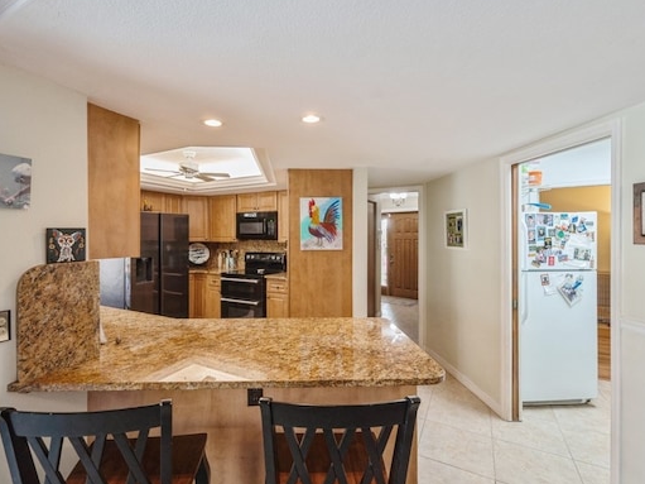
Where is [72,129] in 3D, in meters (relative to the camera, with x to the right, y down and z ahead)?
(-1.07, -0.48, 1.29)

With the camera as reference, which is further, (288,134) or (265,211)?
(265,211)

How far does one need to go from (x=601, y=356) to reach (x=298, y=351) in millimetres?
4078

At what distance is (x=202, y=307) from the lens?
4926 millimetres

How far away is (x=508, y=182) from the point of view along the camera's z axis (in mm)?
2669

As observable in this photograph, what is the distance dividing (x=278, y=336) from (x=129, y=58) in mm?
1431

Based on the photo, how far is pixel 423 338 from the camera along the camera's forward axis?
425cm

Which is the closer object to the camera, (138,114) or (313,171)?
(138,114)

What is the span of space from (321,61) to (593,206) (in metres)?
5.03

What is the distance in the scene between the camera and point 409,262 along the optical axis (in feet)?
25.1

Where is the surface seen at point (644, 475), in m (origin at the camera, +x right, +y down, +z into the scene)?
(1.56, 1.14, 1.73)

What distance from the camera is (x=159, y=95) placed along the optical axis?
4.56 feet

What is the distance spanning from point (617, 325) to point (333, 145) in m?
1.94

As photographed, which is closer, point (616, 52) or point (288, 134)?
point (616, 52)

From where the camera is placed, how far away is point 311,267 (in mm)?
3270

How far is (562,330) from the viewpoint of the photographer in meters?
2.96

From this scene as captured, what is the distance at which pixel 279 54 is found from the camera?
1.10m

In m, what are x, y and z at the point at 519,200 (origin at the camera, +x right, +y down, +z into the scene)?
(1.54, -0.33, 2.67)

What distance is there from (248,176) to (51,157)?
3117mm

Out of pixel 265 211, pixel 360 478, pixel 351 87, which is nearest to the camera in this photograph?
pixel 360 478

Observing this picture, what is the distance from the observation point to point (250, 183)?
14.2ft

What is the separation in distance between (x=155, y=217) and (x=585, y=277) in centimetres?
453

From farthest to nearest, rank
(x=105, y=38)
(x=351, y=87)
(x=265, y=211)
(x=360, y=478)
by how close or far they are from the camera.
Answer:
(x=265, y=211), (x=351, y=87), (x=360, y=478), (x=105, y=38)
